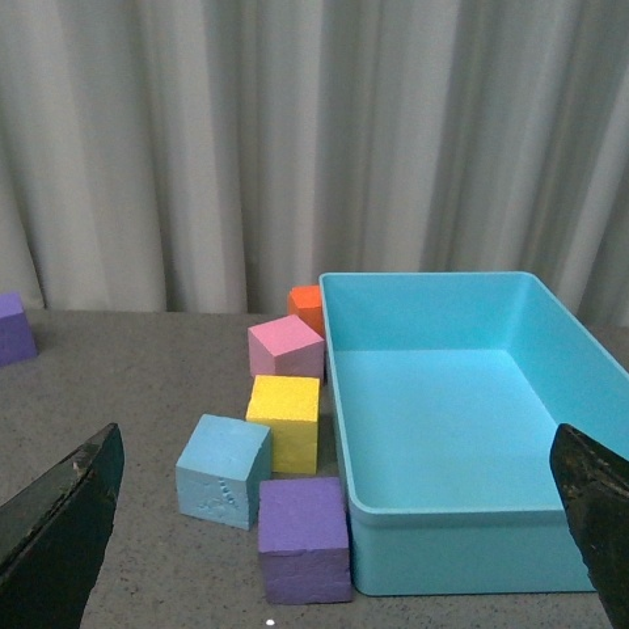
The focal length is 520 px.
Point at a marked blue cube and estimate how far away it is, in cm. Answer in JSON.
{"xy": [224, 468], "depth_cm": 39.4}
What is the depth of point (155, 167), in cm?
65.0
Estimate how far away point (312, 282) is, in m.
0.70
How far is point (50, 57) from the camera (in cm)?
56.2
